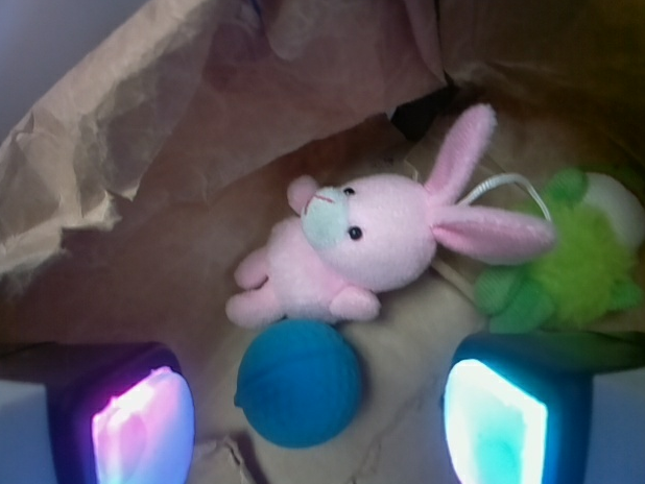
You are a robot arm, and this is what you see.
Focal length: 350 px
Could you check if the green plush toy at <574, 266> is closer to the camera than 20 cm? Yes or no?
Answer: yes
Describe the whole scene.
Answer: A pink plush bunny lies on crumpled brown paper, with a blue ball beside it and a fuzzy green toy to the right. Two gripper fingers with glowing tips reach in from the bottom corners.
Distance between the green plush toy at <574, 266> and the spot at <126, 126> please
In cm, please.
Answer: It comes to 12.5 cm.
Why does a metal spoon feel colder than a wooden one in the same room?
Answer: Metal conducts heat away from your hand faster than wood does.
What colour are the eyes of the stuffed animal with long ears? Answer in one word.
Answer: Black
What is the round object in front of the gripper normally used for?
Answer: It is a ball, normally used for playing games such as throwing and catching.
For this image, determine the depth of the blue textured ball at <300, 383>. In cm, please.
Answer: 9.9 cm, roughly.
Where along the depth axis is the spot at <126, 126>, counting from the camera? In cm, please.
Answer: 6.7 cm.
